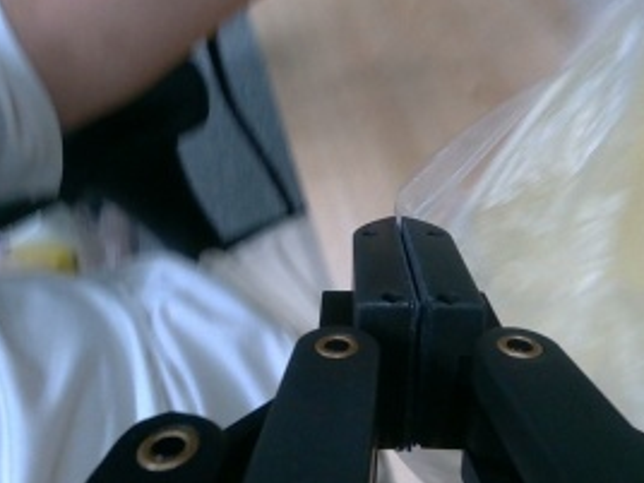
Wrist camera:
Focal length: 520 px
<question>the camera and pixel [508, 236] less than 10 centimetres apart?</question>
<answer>No.</answer>
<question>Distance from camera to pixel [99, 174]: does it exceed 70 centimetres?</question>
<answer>No.</answer>
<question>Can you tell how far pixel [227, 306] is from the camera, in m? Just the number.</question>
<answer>0.345</answer>
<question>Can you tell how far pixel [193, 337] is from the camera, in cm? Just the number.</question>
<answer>32.5</answer>
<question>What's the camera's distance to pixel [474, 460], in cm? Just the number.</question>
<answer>7.5</answer>
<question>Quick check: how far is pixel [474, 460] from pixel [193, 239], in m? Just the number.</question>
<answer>0.525</answer>
